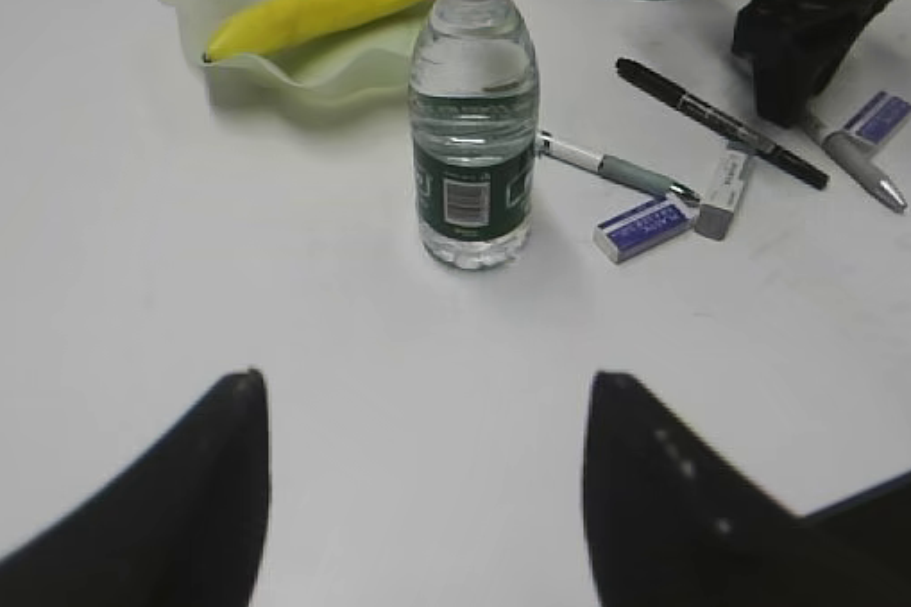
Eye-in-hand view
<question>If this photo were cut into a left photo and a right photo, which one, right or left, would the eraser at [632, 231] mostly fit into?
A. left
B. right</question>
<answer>B</answer>
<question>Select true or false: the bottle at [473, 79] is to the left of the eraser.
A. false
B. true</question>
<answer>B</answer>
